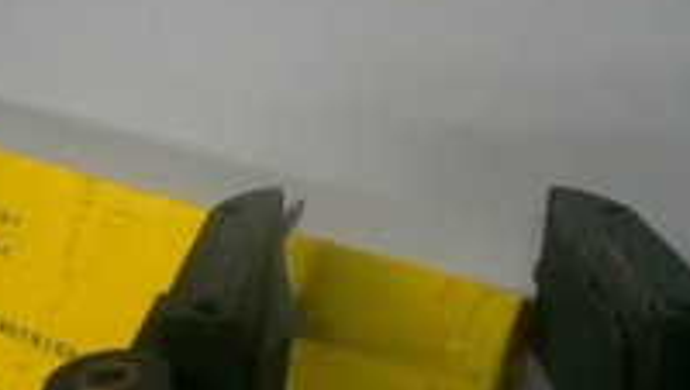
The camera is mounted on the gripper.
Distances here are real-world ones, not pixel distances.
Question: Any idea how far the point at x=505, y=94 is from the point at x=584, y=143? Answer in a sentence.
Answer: The estimated distance from the point at x=584, y=143 to the point at x=505, y=94 is 1.5 centimeters.

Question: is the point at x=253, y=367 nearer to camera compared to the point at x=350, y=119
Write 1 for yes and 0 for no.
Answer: 1

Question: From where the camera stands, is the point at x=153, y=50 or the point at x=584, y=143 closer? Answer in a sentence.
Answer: Comparing how far the point at x=153, y=50 and the point at x=584, y=143 are from the camera, the nearer is the point at x=584, y=143.

